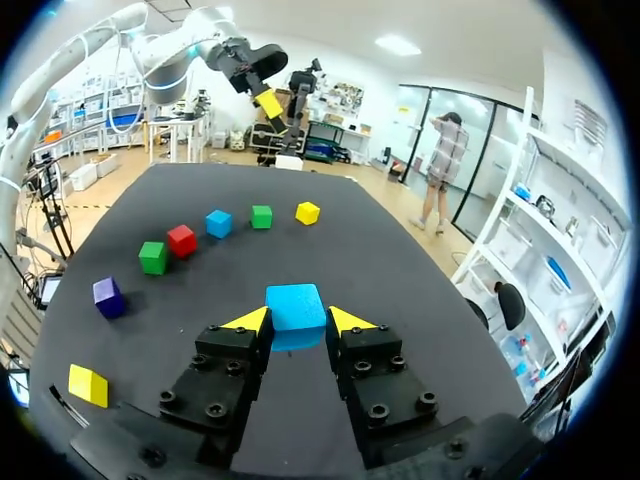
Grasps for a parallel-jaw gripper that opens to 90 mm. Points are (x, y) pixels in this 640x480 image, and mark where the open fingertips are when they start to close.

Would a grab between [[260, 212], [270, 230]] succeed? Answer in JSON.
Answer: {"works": true}

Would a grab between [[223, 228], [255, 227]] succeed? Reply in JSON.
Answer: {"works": false, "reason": "finger_hits_object"}

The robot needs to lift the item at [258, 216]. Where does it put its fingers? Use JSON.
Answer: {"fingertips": [[245, 221], [275, 221]]}

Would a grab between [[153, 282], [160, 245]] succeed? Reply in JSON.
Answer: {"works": true}

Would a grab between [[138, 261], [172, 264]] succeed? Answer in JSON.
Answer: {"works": true}

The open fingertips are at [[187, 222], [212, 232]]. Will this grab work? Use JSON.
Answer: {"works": false, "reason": "finger_hits_object"}

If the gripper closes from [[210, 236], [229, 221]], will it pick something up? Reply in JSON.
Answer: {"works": true}

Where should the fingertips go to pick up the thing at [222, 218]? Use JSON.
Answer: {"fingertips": [[201, 219], [244, 229]]}

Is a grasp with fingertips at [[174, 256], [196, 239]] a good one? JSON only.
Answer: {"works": true}

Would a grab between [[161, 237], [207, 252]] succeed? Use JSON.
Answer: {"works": true}

